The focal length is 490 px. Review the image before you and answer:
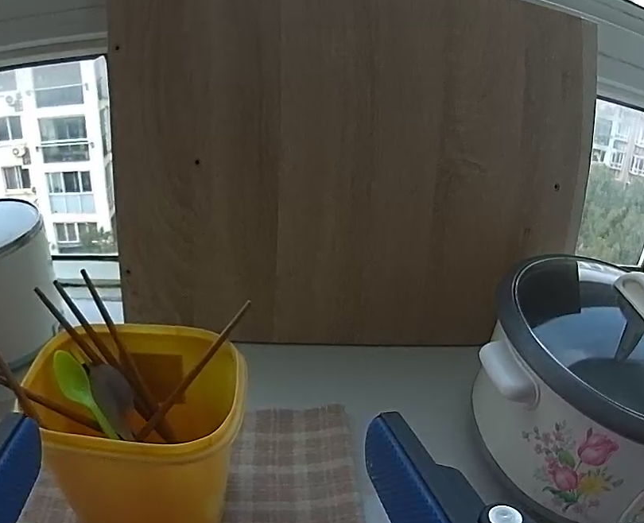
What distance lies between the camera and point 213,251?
513 millimetres

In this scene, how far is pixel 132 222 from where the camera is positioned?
0.491 metres

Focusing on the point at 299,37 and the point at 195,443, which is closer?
the point at 195,443

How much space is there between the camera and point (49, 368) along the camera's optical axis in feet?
0.979

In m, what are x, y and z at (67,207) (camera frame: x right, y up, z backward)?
(-0.344, 0.078, -0.603)

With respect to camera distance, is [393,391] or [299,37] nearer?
[299,37]

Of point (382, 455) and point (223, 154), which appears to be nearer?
point (382, 455)

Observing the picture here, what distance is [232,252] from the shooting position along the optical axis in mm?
516

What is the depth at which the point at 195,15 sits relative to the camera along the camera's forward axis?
427 mm

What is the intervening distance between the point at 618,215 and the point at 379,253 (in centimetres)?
50.2

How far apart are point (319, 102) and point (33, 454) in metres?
0.436

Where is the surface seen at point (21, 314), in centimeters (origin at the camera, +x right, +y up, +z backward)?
(-31.0, -5.4, -43.8)

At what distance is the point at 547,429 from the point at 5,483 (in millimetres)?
368

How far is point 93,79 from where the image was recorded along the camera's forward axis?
0.527 metres

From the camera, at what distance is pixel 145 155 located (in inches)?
18.45

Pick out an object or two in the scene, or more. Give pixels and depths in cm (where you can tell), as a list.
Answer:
- wooden board (340, 163): 49.8 cm
- floral rice cooker (603, 393)
- yellow plastic bin (145, 473): 25.0 cm
- darker spoon (111, 389): 31.5 cm

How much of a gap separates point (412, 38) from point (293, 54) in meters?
0.124

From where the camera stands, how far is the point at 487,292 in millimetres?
570
